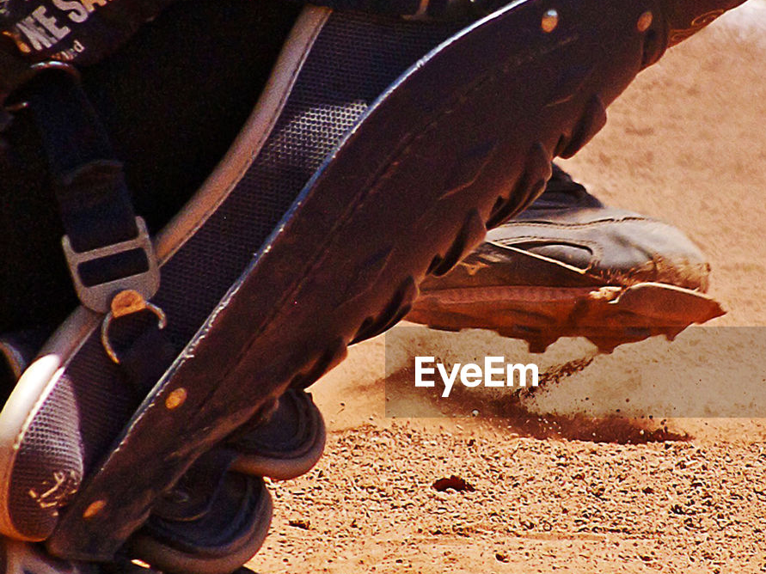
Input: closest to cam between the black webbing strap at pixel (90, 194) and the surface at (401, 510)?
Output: black webbing strap at pixel (90, 194)
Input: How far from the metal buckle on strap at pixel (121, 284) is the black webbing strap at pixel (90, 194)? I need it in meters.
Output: 0.050
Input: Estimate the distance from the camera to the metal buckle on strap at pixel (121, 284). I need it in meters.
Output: 0.994
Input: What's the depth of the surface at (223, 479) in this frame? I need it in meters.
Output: 1.084
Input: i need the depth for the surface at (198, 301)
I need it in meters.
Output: 1.013
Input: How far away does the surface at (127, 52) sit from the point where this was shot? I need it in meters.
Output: 1.004
